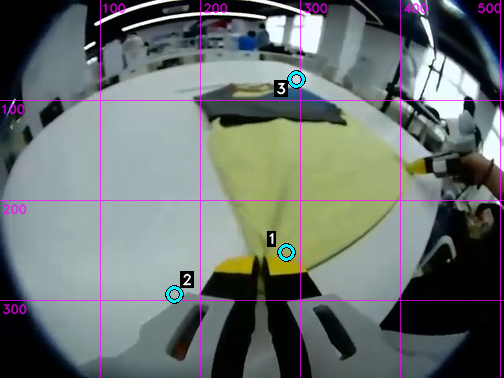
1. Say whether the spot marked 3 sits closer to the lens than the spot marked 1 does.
No.
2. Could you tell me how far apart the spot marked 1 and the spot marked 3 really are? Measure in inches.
26.9
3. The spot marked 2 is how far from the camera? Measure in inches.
3.7
